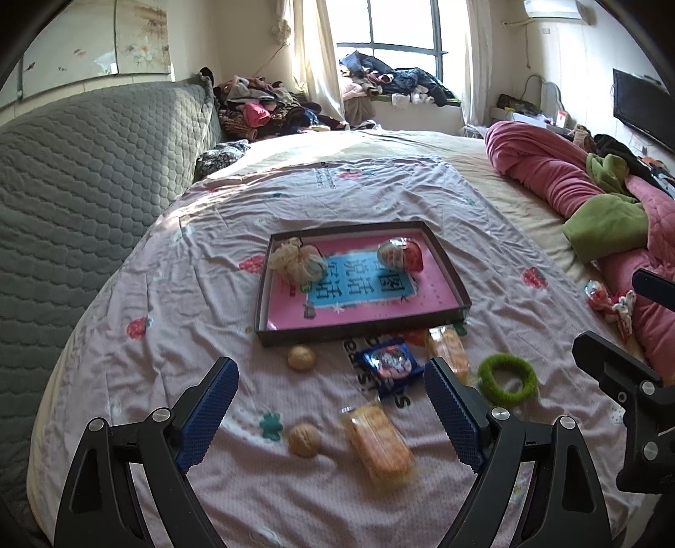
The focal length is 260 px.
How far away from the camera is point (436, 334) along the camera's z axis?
1.009 feet

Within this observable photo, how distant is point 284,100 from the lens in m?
1.469

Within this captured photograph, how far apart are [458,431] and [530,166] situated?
0.991m

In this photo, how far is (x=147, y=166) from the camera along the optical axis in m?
0.636

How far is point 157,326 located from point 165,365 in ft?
0.294

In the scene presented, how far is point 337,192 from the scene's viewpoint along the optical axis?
0.679 m

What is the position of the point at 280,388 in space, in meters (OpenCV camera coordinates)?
(-0.064, 0.125, 0.298)

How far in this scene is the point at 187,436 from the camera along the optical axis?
0.206ft

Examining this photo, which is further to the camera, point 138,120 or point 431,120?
point 431,120

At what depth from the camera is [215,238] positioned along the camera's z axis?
0.561 m

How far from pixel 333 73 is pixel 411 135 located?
3.826 ft

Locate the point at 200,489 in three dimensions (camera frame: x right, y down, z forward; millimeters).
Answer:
(-147, 225, 194)

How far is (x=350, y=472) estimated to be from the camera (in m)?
0.216

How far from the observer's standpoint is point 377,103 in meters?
2.105

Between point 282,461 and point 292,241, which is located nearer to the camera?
point 282,461

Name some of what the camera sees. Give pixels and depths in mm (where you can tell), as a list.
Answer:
- green fuzzy ring (508, 379)
- shallow dark-rimmed tray (457, 295): 379 mm
- cream mesh pouch (298, 263)
- blue snack packet (390, 363): 295 mm
- red-and-white foil-wrapped egg (401, 255): 410 mm
- floral sheet (182, 321): 380 mm

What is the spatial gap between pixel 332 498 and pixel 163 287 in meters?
0.473

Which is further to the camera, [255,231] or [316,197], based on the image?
[316,197]
